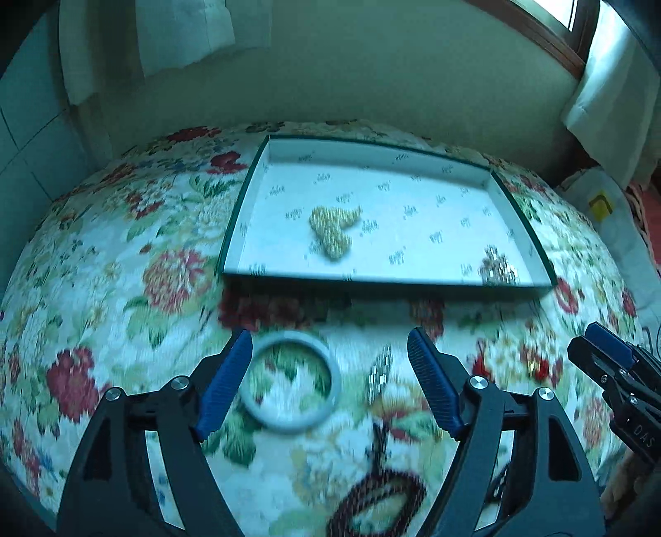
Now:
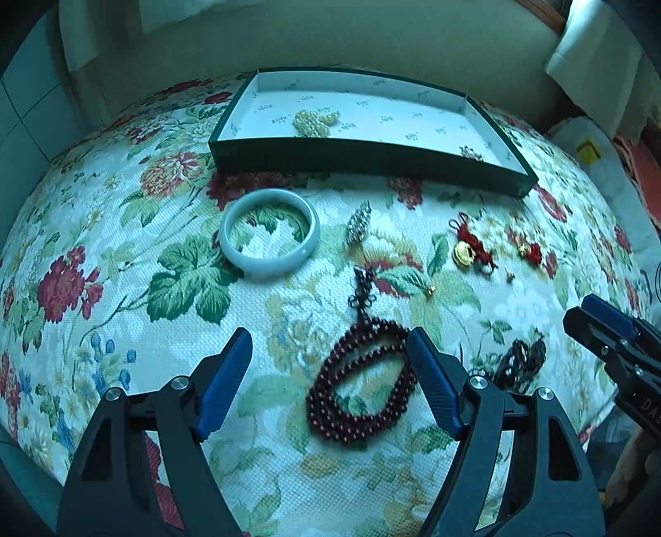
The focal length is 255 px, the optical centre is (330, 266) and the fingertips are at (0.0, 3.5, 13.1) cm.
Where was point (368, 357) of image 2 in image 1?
[379, 497]
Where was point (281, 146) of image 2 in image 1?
[300, 283]
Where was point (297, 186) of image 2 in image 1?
[316, 320]
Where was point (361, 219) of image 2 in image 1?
[382, 371]
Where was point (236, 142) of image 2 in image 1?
[251, 277]
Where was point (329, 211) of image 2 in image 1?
[350, 355]
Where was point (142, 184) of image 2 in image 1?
[146, 287]
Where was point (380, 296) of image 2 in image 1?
[394, 444]
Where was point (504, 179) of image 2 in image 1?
[525, 292]
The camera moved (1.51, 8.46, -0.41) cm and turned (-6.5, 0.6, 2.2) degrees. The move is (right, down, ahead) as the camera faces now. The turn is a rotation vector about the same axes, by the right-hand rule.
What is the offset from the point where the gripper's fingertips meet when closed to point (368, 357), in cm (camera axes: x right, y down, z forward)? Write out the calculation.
Match in image 1: (379, 497)
Lens distortion: too large to triangulate
Estimated depth ≈ 13.4 cm
Right of the camera ≈ 2.1 cm
Down from the camera ≈ 5.0 cm
Offset = (right, down, depth) − fingertips = (2.1, 5.0, 13.4) − (0.0, 3.5, 13.1) = (2.1, 1.5, 0.3) cm
Between the fingers? maybe
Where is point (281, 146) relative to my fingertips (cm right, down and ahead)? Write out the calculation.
Match in image 1: (300, 283)
Lens distortion: too large to triangulate
Estimated depth ≈ 18.2 cm
Right of the camera ≈ -3.8 cm
Down from the camera ≈ -9.4 cm
Offset = (right, down, depth) − fingertips = (-3.8, -9.4, 18.2) − (0.0, 3.5, 13.1) = (-3.8, -12.9, 5.1) cm
Between the fingers? no
